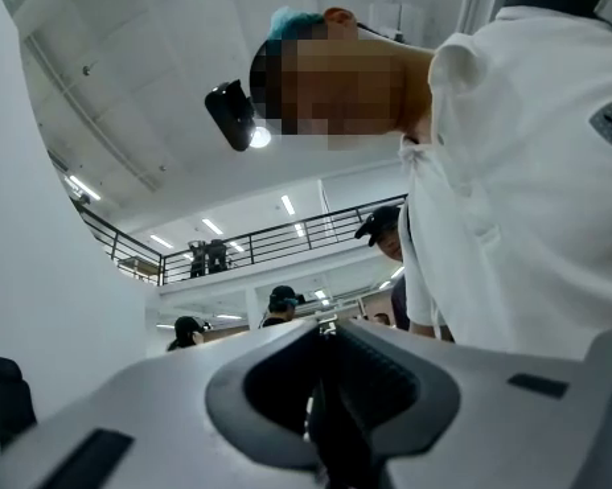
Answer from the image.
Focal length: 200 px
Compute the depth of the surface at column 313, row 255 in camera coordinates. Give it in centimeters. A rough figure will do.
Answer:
405 centimeters
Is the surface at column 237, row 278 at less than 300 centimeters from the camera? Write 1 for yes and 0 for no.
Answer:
0
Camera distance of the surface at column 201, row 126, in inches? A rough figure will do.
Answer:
162 inches
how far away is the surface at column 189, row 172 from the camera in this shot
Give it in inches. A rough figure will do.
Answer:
203 inches
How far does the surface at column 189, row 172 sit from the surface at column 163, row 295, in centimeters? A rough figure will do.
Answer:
337 centimeters
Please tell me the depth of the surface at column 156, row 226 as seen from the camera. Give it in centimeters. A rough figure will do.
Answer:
540 centimeters
